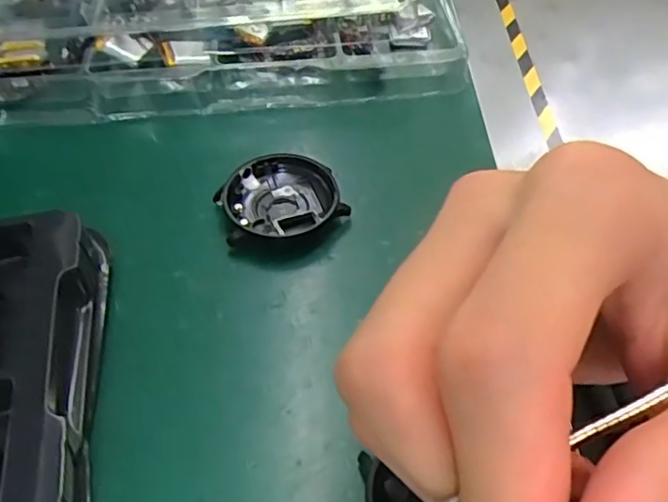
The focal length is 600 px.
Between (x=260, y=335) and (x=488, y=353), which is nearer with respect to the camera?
(x=488, y=353)

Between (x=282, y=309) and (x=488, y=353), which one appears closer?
(x=488, y=353)

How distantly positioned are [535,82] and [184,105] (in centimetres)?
150.6

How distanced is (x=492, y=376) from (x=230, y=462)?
0.381 feet

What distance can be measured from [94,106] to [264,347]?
0.153 meters

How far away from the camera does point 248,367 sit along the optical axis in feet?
0.660

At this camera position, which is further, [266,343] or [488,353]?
[266,343]

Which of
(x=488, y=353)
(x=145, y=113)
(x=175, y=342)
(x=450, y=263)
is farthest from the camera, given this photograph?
(x=145, y=113)

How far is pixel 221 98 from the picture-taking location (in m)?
0.287

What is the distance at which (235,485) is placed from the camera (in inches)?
6.89

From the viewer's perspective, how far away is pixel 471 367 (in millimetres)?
88

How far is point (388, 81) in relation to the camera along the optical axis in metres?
0.297

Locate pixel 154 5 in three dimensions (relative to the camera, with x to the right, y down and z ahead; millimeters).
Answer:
(-93, -128, 309)

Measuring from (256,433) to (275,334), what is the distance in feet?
0.120

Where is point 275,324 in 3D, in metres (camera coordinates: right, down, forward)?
(-0.021, 0.026, 0.212)

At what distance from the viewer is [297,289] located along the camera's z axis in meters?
0.220

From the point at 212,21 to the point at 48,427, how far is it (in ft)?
0.717

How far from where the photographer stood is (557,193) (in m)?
0.108

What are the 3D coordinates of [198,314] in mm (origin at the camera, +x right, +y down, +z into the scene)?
(-49, 23, 214)

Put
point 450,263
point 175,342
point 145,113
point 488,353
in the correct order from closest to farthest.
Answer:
point 488,353, point 450,263, point 175,342, point 145,113

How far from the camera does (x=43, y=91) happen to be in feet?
0.938

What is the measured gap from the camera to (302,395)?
193 millimetres

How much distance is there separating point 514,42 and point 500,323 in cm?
179.0
